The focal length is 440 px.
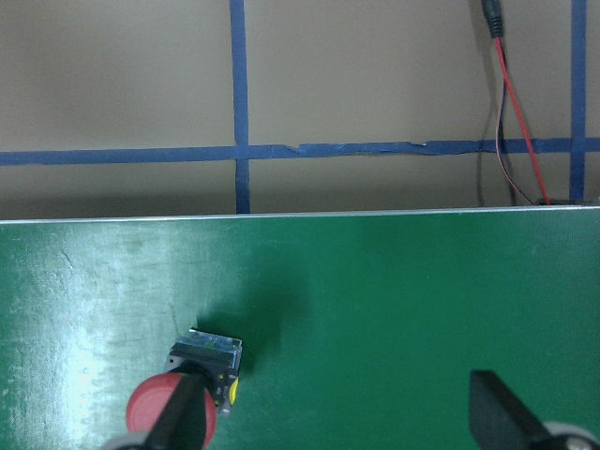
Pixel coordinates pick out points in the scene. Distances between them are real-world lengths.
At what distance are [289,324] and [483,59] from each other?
22.3 cm

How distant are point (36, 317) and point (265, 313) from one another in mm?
138

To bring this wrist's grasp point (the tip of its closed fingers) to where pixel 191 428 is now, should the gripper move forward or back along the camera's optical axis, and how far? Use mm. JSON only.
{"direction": "back", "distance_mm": 31}

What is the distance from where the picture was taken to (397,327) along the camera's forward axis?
250mm

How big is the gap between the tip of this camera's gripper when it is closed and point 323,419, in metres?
0.109

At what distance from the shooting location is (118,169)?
0.319m

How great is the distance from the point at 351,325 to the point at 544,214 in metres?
0.124

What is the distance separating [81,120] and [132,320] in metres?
0.158

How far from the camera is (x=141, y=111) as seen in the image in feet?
1.034

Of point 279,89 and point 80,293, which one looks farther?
point 279,89

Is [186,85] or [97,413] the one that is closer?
[97,413]

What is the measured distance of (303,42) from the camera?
0.306 m

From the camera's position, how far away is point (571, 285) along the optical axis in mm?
244

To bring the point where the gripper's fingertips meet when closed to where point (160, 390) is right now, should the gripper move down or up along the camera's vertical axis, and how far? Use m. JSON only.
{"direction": "down", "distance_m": 0.025}

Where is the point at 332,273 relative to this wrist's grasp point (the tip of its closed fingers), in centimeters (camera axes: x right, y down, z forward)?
(0.6, -3.0, 8.9)

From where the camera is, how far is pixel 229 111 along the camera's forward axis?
12.29 inches

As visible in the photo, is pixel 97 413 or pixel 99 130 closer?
pixel 97 413

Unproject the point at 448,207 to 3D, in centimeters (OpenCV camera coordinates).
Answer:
(10.4, -1.2, 31.1)

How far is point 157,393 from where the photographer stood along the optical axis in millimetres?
217

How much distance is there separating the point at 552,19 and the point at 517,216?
15.7 cm

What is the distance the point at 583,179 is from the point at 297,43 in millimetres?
222

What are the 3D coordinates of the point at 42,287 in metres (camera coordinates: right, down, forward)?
(-0.153, 0.037, 0.257)

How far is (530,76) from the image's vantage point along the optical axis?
30.1 cm

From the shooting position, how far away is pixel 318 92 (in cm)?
30.8

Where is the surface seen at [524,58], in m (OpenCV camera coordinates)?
(0.154, -0.115, 0.300)
